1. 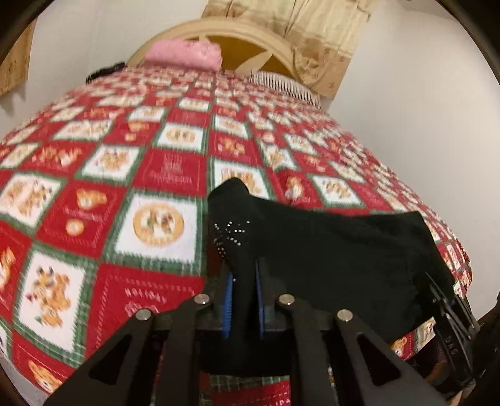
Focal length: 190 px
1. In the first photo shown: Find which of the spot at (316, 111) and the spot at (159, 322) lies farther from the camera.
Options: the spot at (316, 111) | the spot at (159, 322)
the spot at (316, 111)
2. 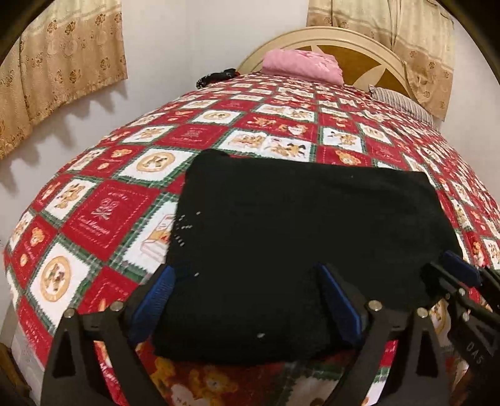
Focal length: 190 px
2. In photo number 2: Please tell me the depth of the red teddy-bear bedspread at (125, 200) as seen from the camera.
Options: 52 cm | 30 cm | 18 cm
18 cm
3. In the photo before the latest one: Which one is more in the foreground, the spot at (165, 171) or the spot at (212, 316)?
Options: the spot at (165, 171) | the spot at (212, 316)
the spot at (212, 316)
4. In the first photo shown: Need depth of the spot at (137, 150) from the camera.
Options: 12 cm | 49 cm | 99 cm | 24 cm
24 cm
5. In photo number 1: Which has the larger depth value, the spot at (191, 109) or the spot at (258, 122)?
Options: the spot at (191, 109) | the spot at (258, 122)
the spot at (258, 122)
